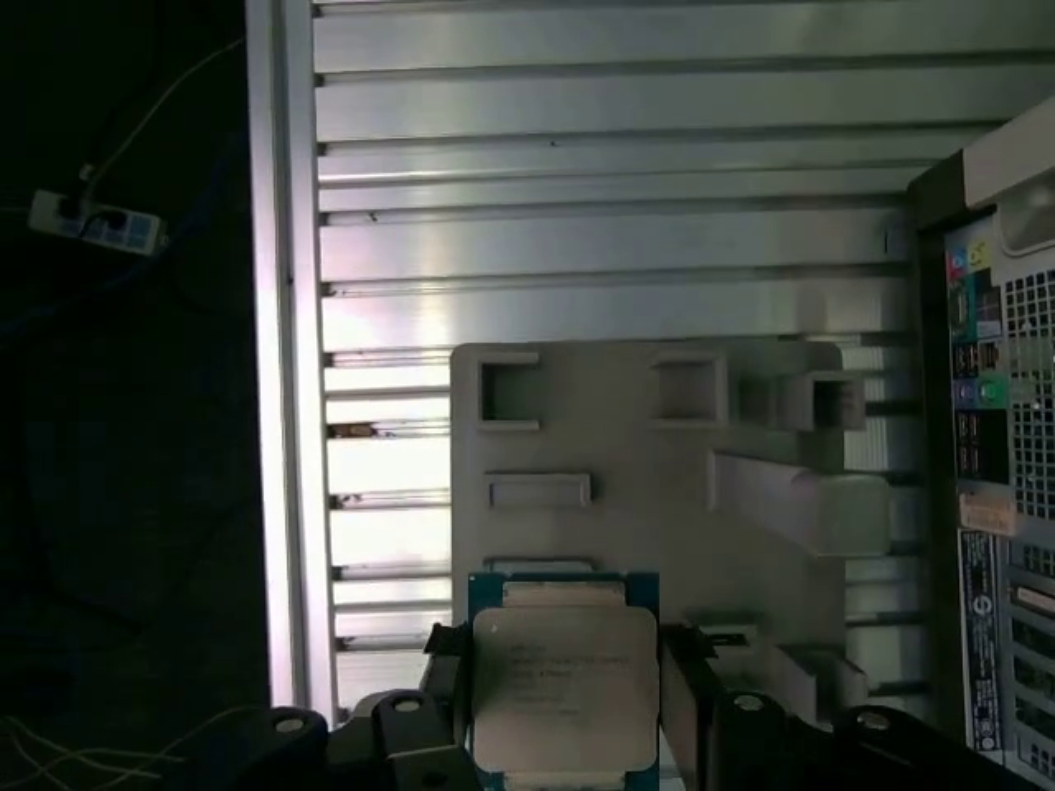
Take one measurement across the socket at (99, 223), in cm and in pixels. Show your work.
Real span ≈ 23.8 cm
Edges: (32, 209), (164, 238)
Apparent span = √((164 - 32)² + (238 - 209)²) = 135 px
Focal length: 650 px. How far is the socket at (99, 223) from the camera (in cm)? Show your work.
Depth = focal length × real span / apparent span = 650 × 23.8 / 135 = 114.6 cm
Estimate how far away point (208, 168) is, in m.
1.175
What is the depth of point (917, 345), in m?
0.363
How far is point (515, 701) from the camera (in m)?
0.142
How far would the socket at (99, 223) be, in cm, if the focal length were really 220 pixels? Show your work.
Depth = focal length × real span / apparent span = 220 × 23.8 / 135 = 38.8 cm
